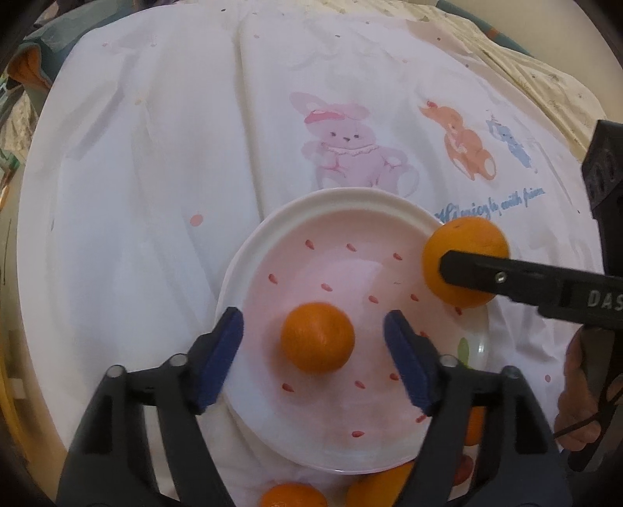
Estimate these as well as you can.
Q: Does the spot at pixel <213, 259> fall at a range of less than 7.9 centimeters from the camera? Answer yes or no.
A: no
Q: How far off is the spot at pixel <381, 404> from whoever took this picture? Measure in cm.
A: 13.9 centimeters
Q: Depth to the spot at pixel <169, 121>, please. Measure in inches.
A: 7.2 inches
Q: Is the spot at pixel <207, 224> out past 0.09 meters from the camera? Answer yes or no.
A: yes
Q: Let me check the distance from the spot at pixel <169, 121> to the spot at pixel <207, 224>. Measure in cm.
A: 13.2 centimeters
